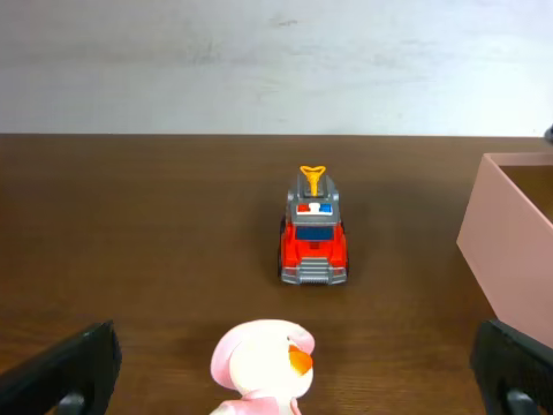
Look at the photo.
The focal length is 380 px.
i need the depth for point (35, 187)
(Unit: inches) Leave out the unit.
20.1
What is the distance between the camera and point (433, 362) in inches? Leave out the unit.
10.7
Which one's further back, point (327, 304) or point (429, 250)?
point (429, 250)
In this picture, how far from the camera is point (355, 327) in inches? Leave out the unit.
11.8
